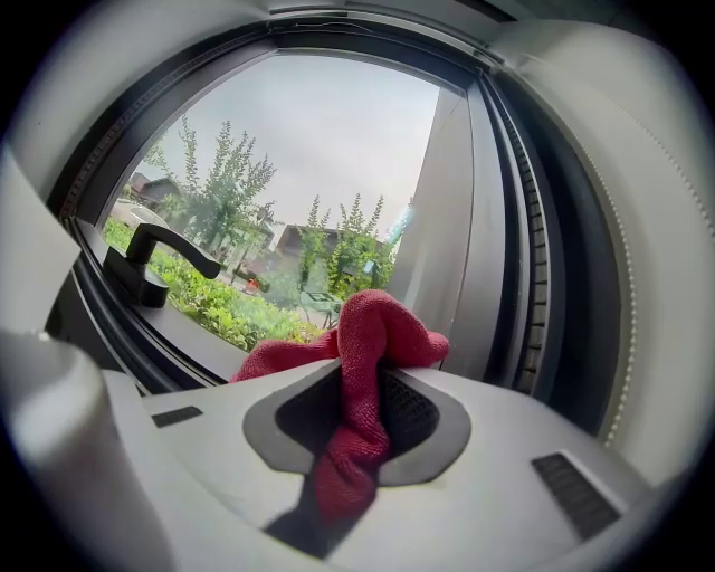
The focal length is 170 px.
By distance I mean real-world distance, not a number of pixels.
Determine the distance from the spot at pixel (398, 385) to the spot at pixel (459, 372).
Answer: ~7.4 cm
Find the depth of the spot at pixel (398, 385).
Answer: ~7.6 cm
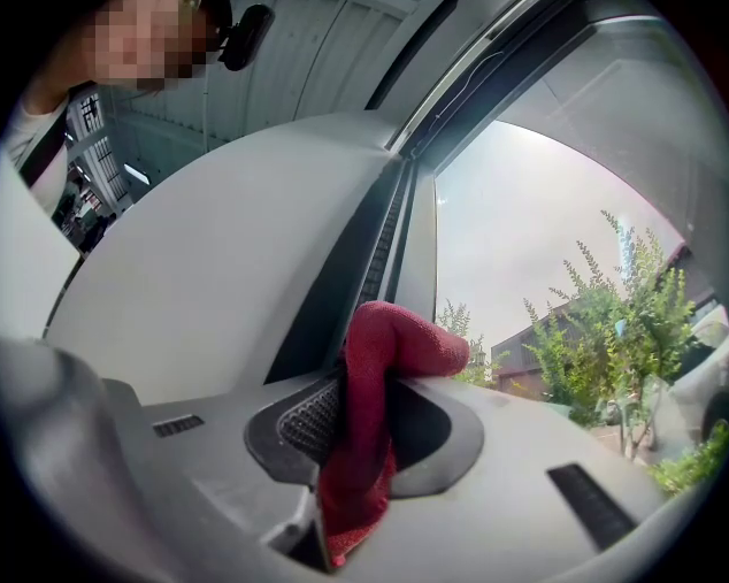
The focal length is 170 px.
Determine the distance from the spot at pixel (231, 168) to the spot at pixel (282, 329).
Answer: ~22.7 cm
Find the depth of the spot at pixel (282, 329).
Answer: ~14.4 cm
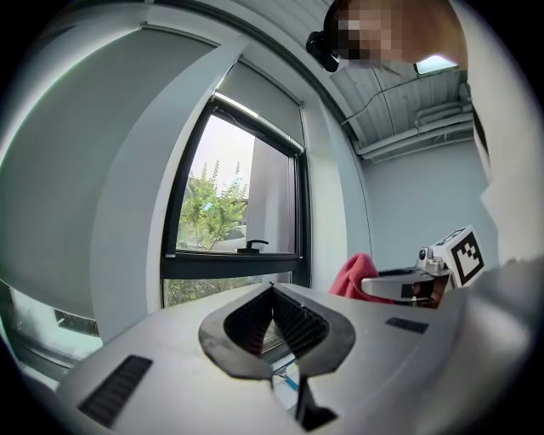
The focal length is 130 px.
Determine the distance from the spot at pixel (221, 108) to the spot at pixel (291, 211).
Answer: ~75.7 cm
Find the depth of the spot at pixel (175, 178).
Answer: ~38.2 cm
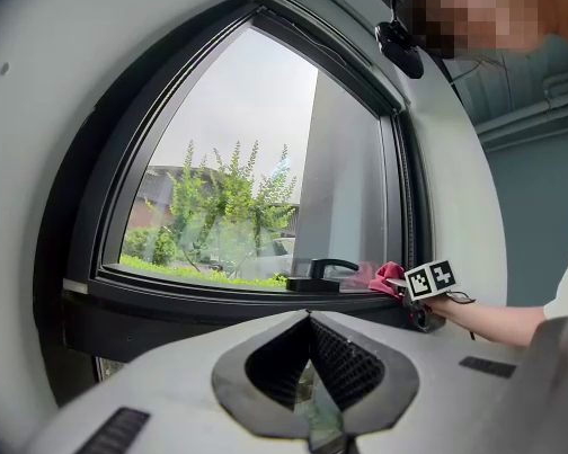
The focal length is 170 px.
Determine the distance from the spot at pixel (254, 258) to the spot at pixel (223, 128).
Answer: ~26.7 cm
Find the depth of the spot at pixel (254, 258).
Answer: ~32.6 cm
